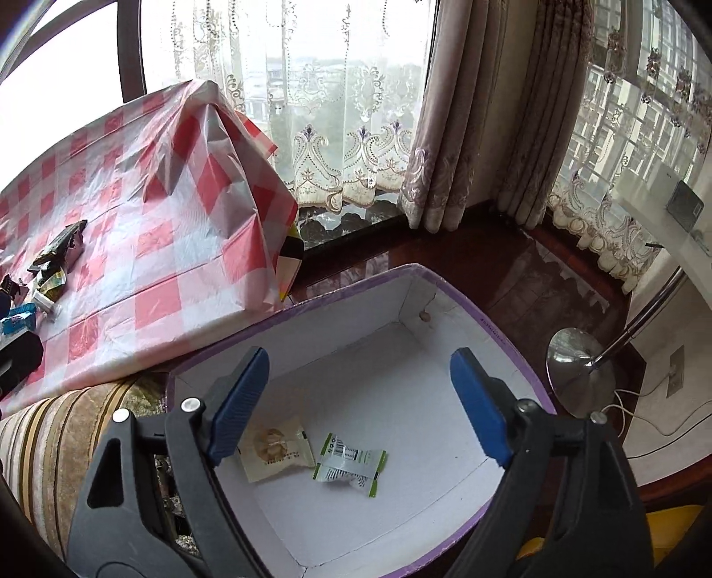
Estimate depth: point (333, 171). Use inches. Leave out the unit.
39.4
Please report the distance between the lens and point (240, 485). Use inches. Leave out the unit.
8.4
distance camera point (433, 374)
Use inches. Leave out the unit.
13.3
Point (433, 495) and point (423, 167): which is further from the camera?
point (423, 167)
